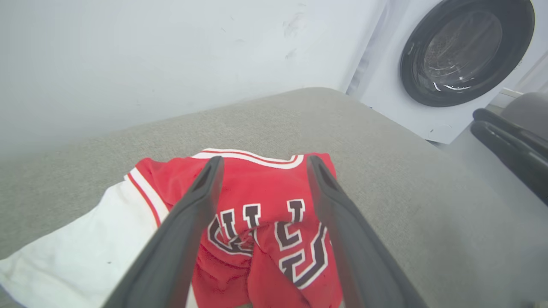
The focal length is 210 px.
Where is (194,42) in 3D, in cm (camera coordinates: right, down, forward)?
(-17.5, -23.8, 46.1)

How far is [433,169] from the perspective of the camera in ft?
1.223

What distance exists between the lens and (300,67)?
28.16 inches

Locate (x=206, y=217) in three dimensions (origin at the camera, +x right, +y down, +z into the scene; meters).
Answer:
(-0.026, 0.028, 0.083)

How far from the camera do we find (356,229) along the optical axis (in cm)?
6.5

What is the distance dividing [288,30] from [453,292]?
642mm

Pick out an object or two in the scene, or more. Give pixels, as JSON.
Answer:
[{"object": "white front-loading washing machine", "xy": [454, 64]}]

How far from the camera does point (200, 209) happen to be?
0.077m

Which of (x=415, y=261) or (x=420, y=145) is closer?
(x=415, y=261)

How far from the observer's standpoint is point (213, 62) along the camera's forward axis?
519mm

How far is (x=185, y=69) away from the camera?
486mm

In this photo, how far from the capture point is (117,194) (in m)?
0.209

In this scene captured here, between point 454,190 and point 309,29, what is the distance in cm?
56.2

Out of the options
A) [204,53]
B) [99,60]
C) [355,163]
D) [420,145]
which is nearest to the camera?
[355,163]

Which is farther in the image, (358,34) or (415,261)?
(358,34)

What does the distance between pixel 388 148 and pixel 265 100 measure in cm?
25.9

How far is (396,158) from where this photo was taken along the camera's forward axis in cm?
36.8

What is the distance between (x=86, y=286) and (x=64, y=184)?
0.120 metres
